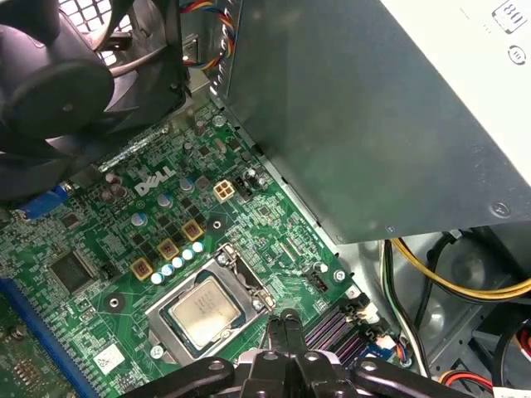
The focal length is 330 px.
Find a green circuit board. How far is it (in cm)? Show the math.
Location: (89, 231)
Edge pixels: (57, 339), (282, 191)
Span in the image = √((282 − 57)² + (339 − 191)²) = 269 px
Real span ≈ 15.9 cm
Depth = focal length × real span ÷ span in the image = 330 × 15.9 ÷ 269 = 19.5 cm
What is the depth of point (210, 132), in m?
0.222
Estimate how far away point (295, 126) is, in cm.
17.3
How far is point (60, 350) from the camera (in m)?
0.178
